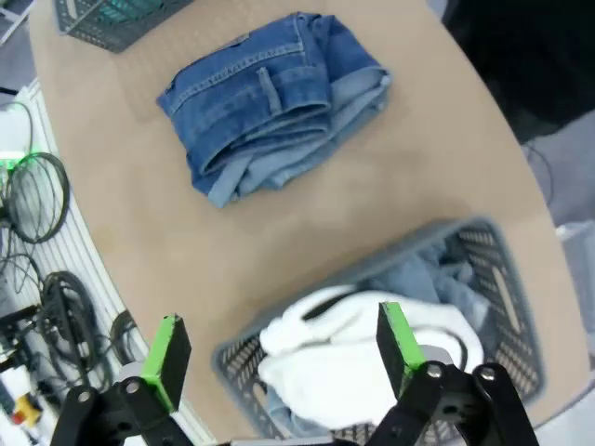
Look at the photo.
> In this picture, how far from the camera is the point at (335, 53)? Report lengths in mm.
366 mm.
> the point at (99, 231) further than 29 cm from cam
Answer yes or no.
Yes.
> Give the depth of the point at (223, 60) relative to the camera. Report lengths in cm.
36.2 cm.
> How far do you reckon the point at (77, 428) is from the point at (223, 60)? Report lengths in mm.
392 mm.
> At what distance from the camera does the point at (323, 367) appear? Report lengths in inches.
10.9 in.
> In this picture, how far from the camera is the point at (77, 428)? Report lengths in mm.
68 mm.
